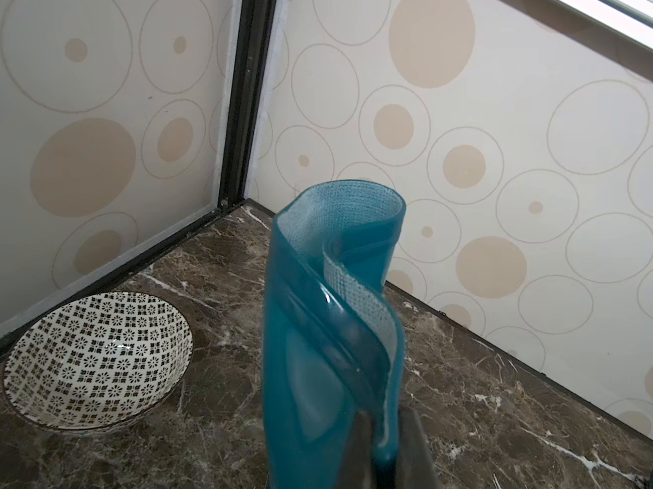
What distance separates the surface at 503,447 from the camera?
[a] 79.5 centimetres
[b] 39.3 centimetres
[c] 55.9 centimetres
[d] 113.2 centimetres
[b]
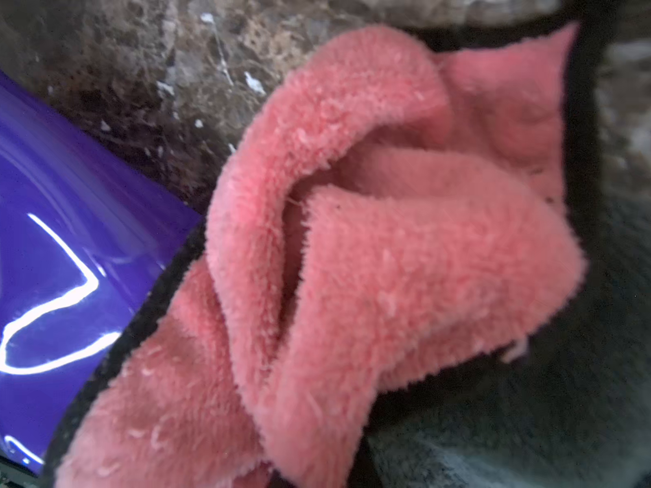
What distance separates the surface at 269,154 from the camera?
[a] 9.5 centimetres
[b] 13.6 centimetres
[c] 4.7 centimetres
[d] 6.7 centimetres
[d]
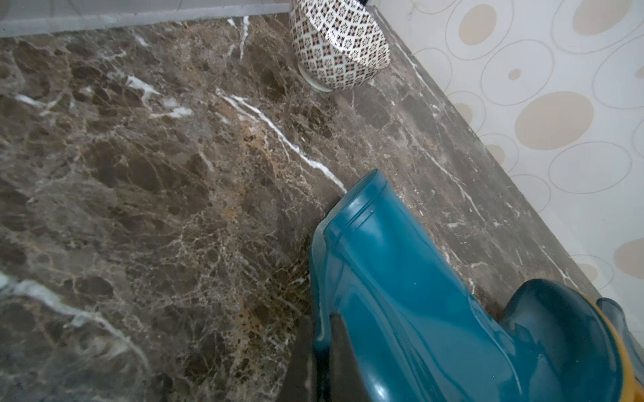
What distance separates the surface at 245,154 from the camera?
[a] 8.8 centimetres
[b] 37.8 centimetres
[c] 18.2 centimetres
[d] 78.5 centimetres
[c]
